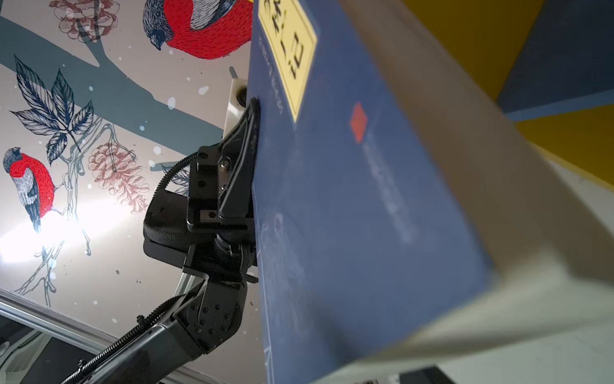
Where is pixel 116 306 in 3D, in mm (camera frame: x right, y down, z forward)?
(-469, 262, 616)

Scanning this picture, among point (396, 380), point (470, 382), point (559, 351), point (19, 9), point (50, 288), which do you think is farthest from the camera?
point (50, 288)

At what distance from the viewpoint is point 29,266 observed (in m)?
0.583

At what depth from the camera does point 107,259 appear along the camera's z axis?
604 mm

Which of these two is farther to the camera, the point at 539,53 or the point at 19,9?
the point at 19,9

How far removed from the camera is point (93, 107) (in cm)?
56.8

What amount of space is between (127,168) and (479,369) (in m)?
0.693

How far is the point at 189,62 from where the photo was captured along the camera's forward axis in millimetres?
583

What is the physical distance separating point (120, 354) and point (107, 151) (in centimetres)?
46.3

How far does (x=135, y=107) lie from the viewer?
1.899 feet

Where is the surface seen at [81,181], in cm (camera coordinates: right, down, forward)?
(-52.0, -2.2, 58.0)

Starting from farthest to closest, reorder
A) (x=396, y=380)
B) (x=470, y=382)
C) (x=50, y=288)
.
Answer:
(x=50, y=288) > (x=396, y=380) > (x=470, y=382)

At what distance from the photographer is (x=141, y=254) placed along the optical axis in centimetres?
61.3

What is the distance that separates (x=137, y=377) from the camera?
7.7 centimetres

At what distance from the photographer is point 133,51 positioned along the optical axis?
567 millimetres

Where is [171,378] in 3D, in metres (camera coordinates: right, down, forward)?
(-0.333, 0.427, 0.624)

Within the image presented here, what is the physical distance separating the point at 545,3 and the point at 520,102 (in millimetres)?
82

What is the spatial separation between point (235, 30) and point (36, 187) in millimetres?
562

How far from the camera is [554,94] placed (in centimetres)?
19.2

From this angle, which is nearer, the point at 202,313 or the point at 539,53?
the point at 539,53

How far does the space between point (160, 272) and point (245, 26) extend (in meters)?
0.556

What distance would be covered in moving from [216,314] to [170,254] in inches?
3.09

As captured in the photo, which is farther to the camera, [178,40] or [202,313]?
[178,40]
